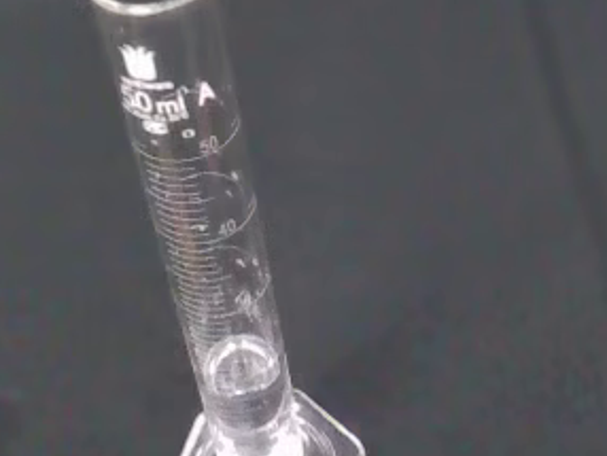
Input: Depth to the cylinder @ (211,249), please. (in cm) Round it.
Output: 32 centimetres
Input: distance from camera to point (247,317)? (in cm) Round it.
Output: 34 centimetres
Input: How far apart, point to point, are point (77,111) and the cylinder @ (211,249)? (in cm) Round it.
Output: 24 centimetres
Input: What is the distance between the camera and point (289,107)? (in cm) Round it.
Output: 53 centimetres
